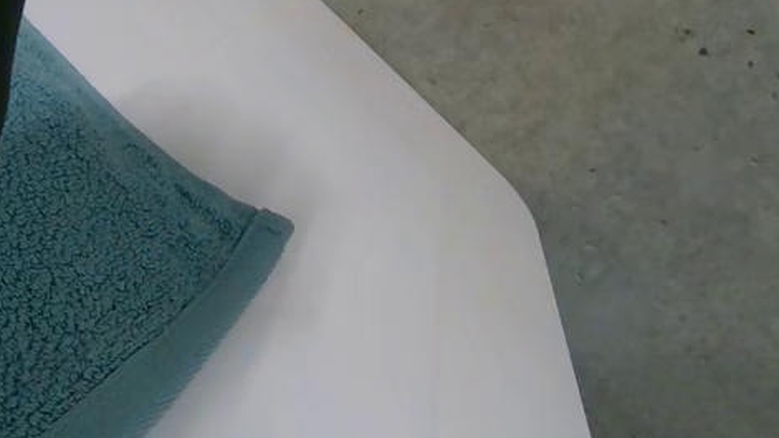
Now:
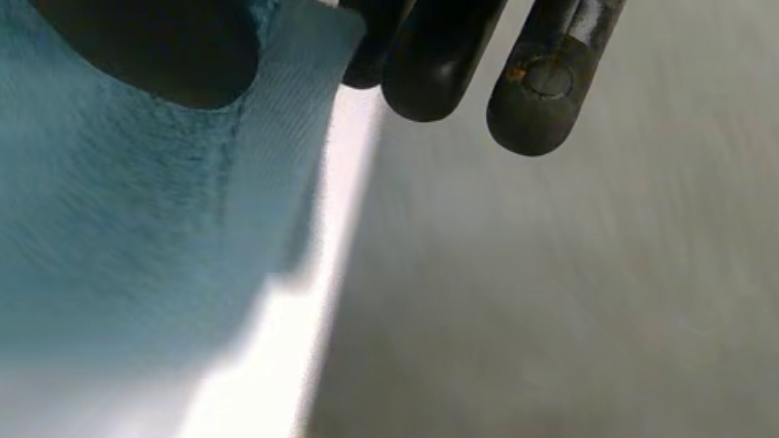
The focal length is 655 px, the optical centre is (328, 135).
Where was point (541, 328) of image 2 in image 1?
out of view
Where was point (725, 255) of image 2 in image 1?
out of view
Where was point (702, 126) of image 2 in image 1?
out of view
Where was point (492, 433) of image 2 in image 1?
out of view
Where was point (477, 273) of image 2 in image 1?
[631, 392]
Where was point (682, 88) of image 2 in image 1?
out of view
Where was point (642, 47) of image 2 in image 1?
out of view
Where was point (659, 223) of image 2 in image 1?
out of view
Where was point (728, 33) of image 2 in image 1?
out of view
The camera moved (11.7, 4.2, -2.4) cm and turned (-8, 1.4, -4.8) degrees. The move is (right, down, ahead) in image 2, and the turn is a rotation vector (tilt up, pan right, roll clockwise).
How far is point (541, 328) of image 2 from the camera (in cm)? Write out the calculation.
Match in image 1: out of view, so can't triangulate
Depth by eye ≈ 79.4 cm
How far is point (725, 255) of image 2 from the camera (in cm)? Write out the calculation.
Match in image 1: out of view, so can't triangulate
Depth by eye ≈ 69.8 cm
